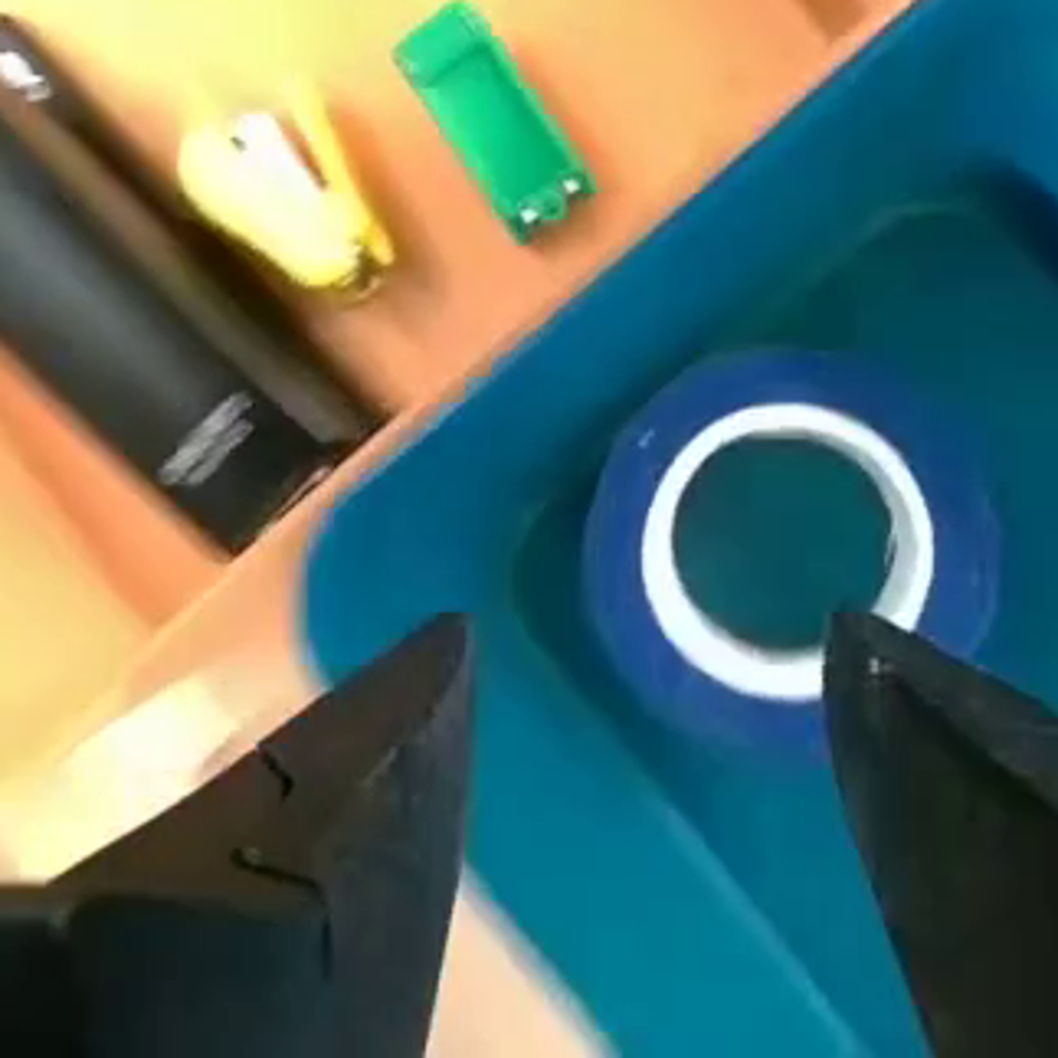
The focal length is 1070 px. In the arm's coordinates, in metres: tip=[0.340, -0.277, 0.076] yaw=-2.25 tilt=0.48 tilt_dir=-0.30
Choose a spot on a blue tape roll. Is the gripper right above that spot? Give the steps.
Blue tape roll: pixel (791, 551)
Where the gripper would land: (696, 621)
Error right in the picture ≈ 0.015 m
Error up in the picture ≈ 0.011 m
Picture right, in the arm's axes = (cos(yaw), sin(yaw)) = (cos(-2.25), sin(-2.25)) = (-0.628, -0.778)
Picture up, in the arm's axes = (-sin(yaw), cos(yaw)) = (0.778, -0.628)
Move = error right · picture right + error up · picture up = 0.015 · (-0.628, -0.778) + 0.011 · (0.778, -0.628) = (-0.001, -0.019) m
New position = tip + move = (0.340, -0.277) + (-0.001, -0.019) = (0.339, -0.296) m
Distance to move = √((-0.001)² + (-0.019)²) = 0.019 m
Lined up (within 0.02 m)? 0.019 < 0.02, so yes
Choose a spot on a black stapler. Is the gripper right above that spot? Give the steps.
Black stapler: pixel (21, 240)
Where the gripper would land: (696, 621)
Error right in the picture ≈ -0.094 m
Error up in the picture ≈ 0.055 m
Picture right, in the arm's axes = (cos(yaw), sin(yaw)) = (cos(-2.25), sin(-2.25)) = (-0.628, -0.778)
Picture up, in the arm's axes = (-sin(yaw), cos(yaw)) = (0.778, -0.628)
Move = error right · picture right + error up · picture up = -0.094 · (-0.628, -0.778) + 0.055 · (0.778, -0.628) = (0.102, 0.039) m
New position = tip + move = (0.340, -0.277) + (0.102, 0.039) = (0.442, -0.238) m
Distance to move = √(0.102² + 0.039²) = 0.109 m
Lined up (within 0.02 m)? 0.109 ≥ 0.02, so no
